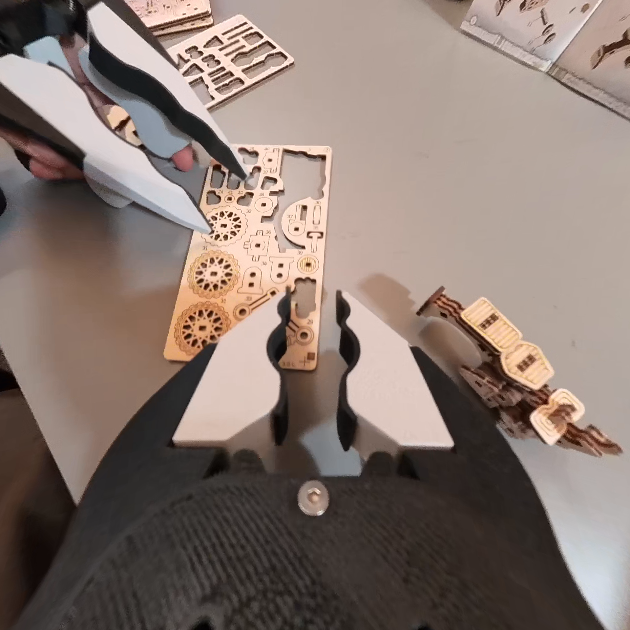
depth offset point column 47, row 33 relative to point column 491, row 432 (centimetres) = 6.6
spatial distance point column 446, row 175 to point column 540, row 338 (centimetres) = 12.5
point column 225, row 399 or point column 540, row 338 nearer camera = point column 225, row 399
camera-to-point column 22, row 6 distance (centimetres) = 11.5
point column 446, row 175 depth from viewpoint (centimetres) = 19.0
